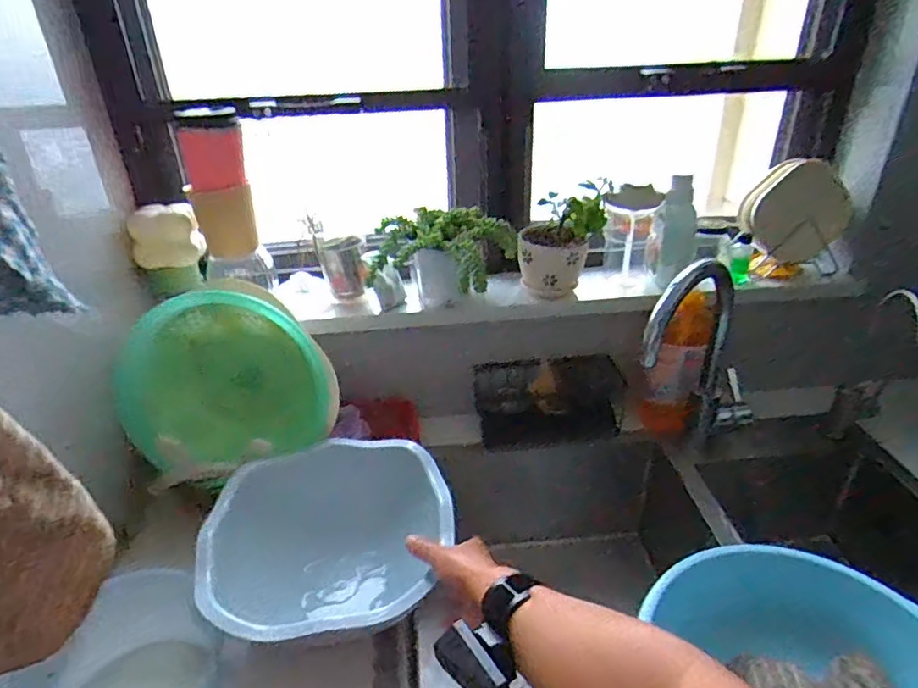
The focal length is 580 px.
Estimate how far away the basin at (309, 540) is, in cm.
66.7
